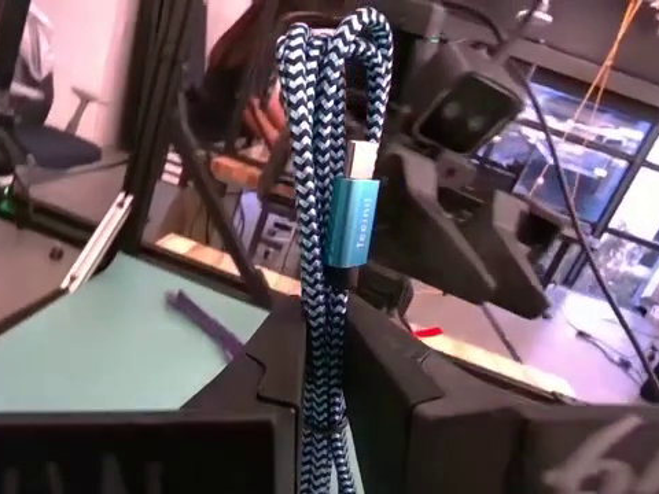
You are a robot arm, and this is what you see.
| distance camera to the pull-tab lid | can't see any pull-tab lid |
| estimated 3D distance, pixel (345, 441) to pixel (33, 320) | 44.5 cm |
